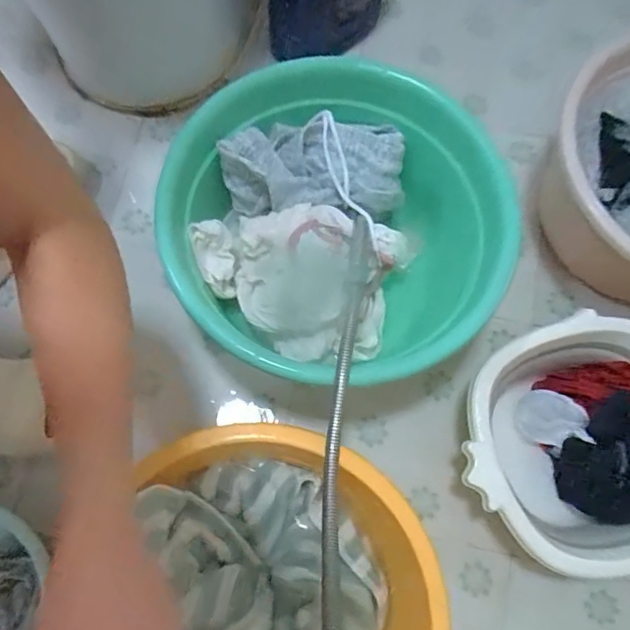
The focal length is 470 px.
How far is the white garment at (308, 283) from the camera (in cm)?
57.9
